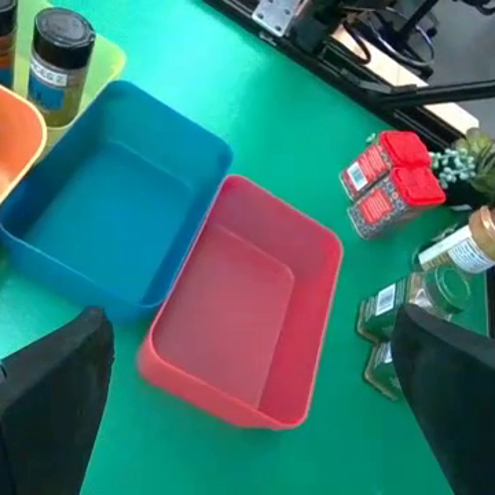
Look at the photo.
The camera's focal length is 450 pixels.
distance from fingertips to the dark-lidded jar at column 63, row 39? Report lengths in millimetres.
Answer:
306
